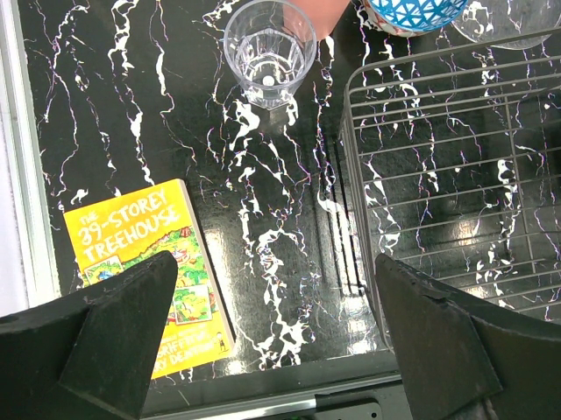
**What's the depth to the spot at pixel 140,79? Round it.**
Roughly 39 cm.

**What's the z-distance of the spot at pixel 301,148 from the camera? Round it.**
Roughly 39 cm.

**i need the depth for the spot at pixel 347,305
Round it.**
Roughly 40 cm.

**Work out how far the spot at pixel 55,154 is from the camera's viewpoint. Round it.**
Roughly 38 cm.

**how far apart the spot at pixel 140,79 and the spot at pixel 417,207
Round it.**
Roughly 35 cm.

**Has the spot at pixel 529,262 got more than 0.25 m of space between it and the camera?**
Yes.

